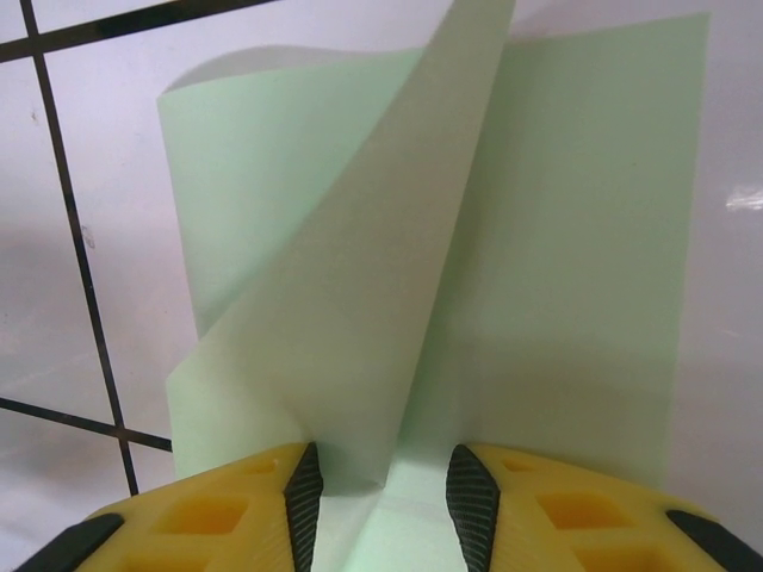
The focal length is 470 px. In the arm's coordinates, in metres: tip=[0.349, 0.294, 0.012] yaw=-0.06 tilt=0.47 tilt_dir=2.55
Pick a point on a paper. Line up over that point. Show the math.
Paper: at (357, 297)
Going straight down, the gripper lands at: (394, 460)
Gap right in the image ≈ -0.006 m
Gap up in the image ≈ 0.034 m
Image right, in the arm's axes = (cos(yaw), sin(yaw)) = (cos(-0.06), sin(-0.06)) = (0.998, -0.060)
Image up, in the arm's axes = (-sin(yaw), cos(yaw)) = (0.060, 0.998)
Move = gap right × image right + gap up × image up = -0.006 × (0.998, -0.060) + 0.034 × (0.060, 0.998) = (-0.004, 0.034) m
New position = tip + move = (0.349, 0.294) + (-0.004, 0.034) = (0.345, 0.328) m
Length of the move = √((-0.004)² + 0.034²) = 0.034 m
Lined up to begin with (within 0.02 m)? 0.034 ≥ 0.02, so no
